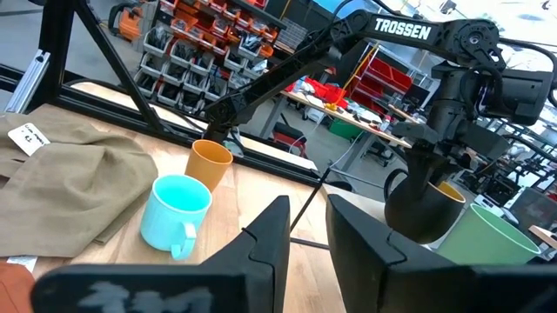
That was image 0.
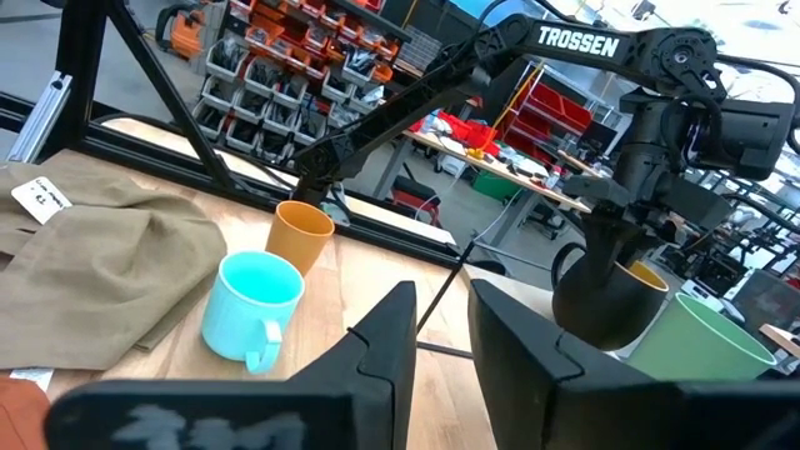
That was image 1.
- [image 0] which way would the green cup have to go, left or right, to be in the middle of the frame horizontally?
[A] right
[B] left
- [B] left
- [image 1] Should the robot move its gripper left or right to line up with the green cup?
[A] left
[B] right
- [B] right
